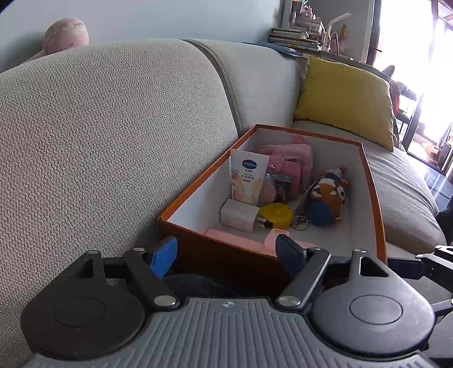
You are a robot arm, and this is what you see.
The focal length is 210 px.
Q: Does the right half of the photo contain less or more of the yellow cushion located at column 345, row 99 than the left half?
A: more
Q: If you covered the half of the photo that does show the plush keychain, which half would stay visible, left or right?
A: left
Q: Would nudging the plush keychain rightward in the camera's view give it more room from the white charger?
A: yes
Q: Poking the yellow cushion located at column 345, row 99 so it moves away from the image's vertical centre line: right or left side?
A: left
